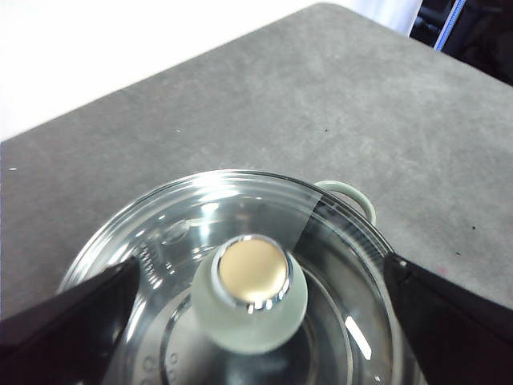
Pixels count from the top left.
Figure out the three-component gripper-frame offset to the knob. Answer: Left by 0.6 centimeters, down by 4.7 centimeters, forward by 5.1 centimeters.
